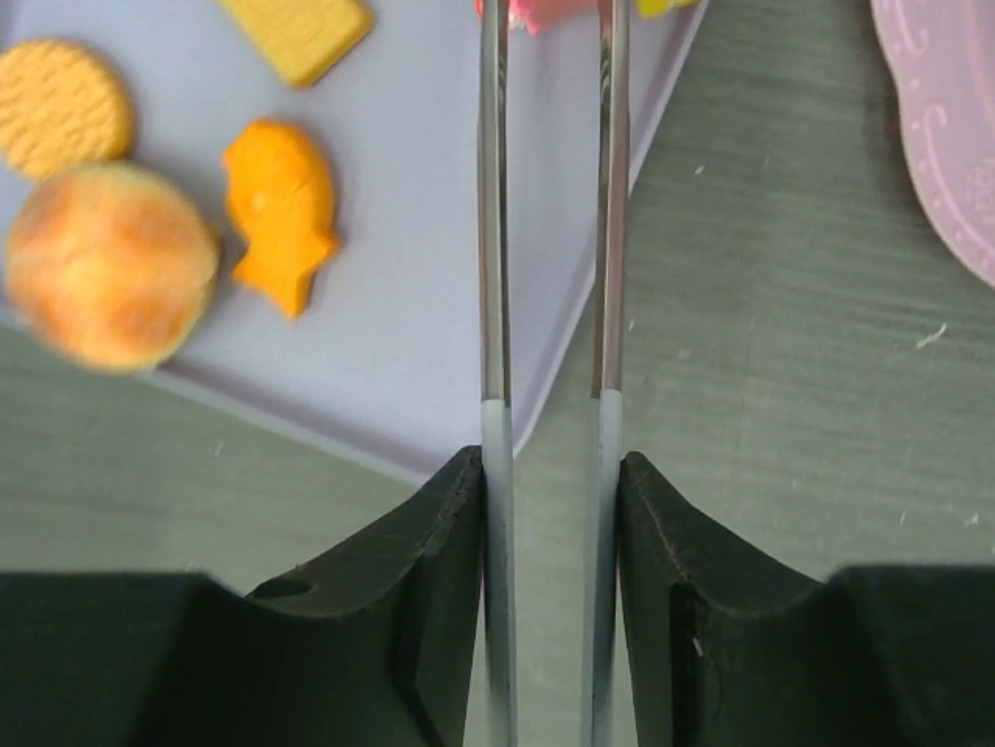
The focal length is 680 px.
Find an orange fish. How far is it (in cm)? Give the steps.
Location: (280, 210)
Edge pixels: (274, 120), (292, 319)
Size in the image = sqrt((292 - 274)**2 + (319 - 120)**2) = 200 px
Physical size ~ 6.5 cm
Depth = focal length * physical size / size in the image = 680 * 6.5 / 200 = 22.1 cm
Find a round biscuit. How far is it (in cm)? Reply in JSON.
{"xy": [55, 106], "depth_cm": 22.0}
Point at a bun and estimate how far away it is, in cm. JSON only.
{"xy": [106, 266], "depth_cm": 20.4}
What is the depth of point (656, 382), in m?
0.244
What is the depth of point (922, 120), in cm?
21.1
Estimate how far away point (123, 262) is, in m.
0.204
